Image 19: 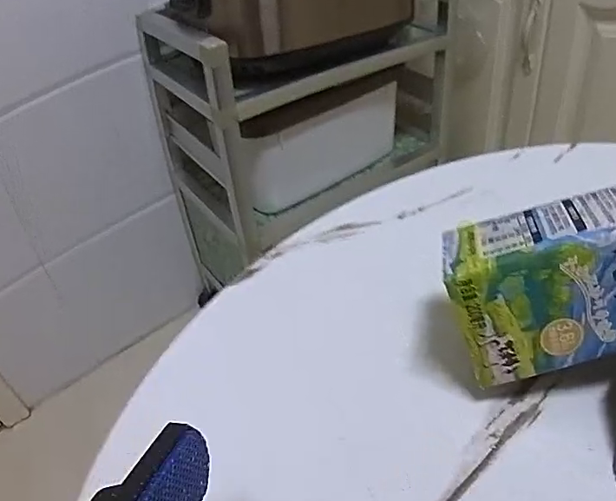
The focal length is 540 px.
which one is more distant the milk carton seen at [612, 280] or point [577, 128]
That's point [577, 128].
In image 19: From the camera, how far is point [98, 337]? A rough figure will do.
It's 1.17m away.
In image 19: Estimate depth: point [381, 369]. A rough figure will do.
Roughly 0.25m from the viewpoint.
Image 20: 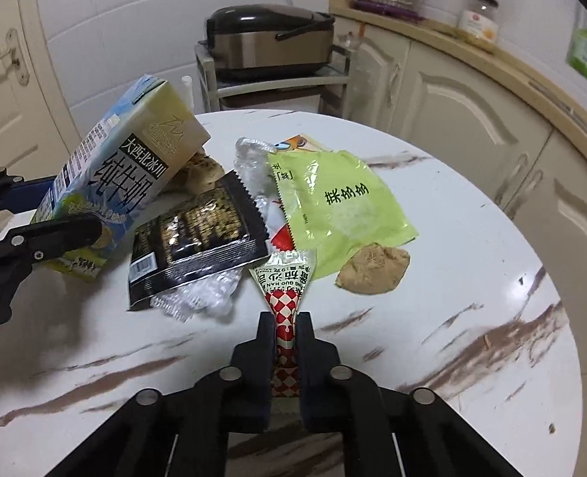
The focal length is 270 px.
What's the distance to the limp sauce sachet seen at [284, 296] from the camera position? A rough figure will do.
I'd estimate 0.13m.
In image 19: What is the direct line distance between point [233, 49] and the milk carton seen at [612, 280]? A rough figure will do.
Looks like 0.69m.
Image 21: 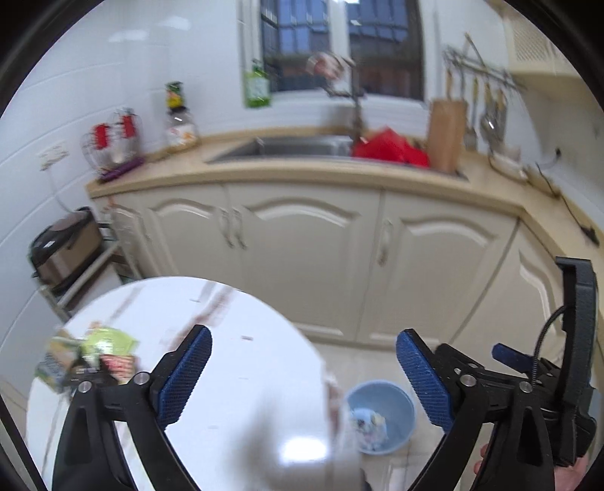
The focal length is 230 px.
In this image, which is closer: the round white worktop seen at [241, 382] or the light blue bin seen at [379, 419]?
Pretty sure it's the round white worktop.
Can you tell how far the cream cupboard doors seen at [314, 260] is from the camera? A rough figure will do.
0.80m from the camera.
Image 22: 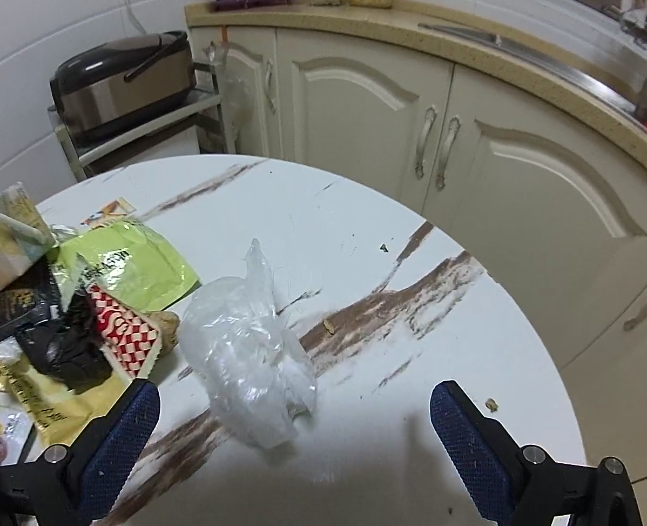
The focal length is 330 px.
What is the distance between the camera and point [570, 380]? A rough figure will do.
Close to 0.54m.
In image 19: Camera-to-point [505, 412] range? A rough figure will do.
It's about 0.22m away.
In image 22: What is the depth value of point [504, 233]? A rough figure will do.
0.53m, roughly.
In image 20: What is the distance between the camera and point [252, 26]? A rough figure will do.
About 0.52m from the camera.
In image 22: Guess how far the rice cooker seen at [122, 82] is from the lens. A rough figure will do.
0.57m.
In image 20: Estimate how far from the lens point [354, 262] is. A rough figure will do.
About 0.15m.
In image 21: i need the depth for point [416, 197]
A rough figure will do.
Roughly 0.58m from the viewpoint.
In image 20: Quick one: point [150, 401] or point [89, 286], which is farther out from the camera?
Probably point [89, 286].
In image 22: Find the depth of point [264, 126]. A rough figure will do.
Estimated at 0.88m.
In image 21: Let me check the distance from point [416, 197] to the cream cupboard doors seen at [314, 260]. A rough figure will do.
Somewhere around 0.39m.
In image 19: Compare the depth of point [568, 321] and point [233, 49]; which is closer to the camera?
It's point [568, 321].
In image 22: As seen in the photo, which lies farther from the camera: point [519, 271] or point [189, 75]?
point [189, 75]
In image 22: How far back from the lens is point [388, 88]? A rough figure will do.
It's about 0.54m away.
